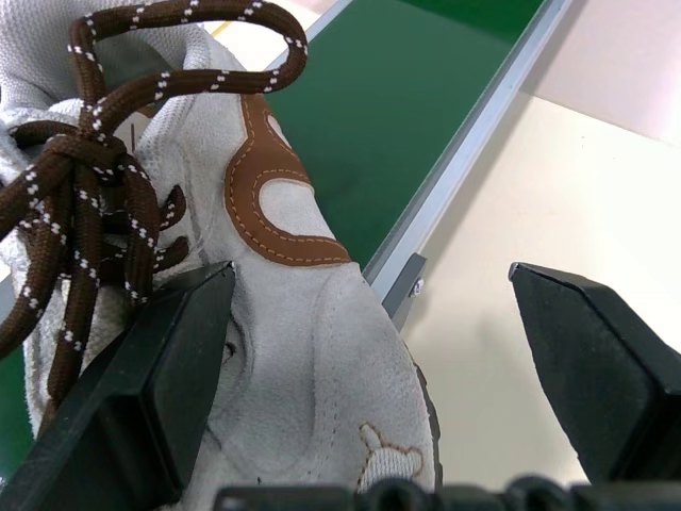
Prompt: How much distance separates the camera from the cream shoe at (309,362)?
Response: Roughly 9.5 cm from the viewpoint.

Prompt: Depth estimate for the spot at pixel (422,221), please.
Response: 14.9 cm from the camera.

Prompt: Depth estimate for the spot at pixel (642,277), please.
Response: Around 18.4 cm.

